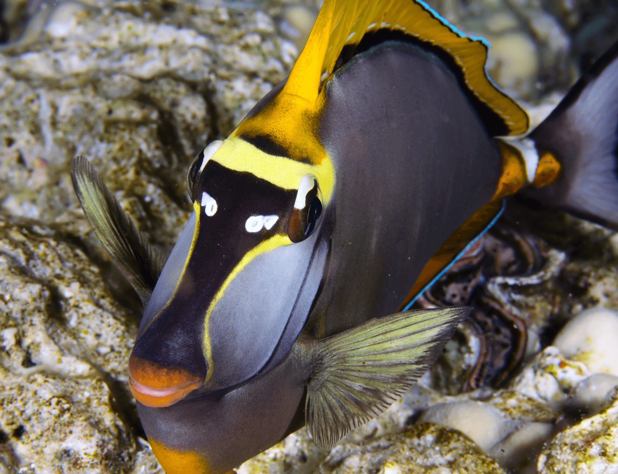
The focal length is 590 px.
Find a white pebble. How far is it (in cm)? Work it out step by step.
Location: (470, 421)
Edges: (427, 410), (508, 431)
Apparent size = sqrt((508 - 427)**2 + (431 - 410)**2) = 84 px
True size ~ 3.0 cm
Distance = focal length * true size / apparent size = 590 * 3.0 / 84 = 21.1 cm
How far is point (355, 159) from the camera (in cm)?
15.3
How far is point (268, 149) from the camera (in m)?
0.14
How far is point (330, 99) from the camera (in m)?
0.15
